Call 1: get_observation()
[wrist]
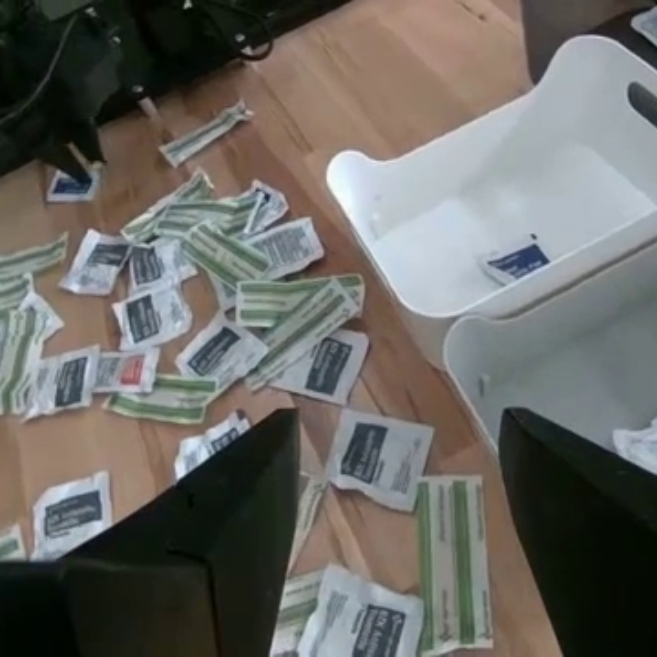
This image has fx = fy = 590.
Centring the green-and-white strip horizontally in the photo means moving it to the left.
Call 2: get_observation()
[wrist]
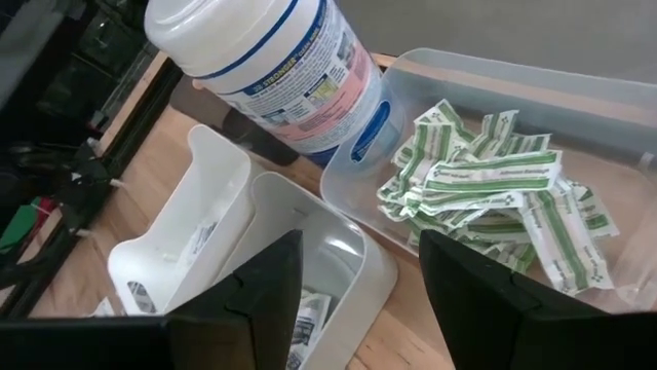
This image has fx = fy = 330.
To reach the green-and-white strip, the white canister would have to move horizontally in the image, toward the right.
